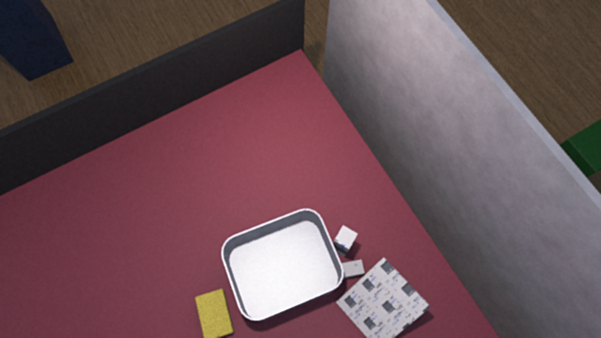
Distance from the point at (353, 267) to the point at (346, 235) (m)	0.11
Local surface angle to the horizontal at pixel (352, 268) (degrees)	3
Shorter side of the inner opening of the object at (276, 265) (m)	0.21
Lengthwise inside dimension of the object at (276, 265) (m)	0.26
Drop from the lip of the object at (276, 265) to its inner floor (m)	0.12
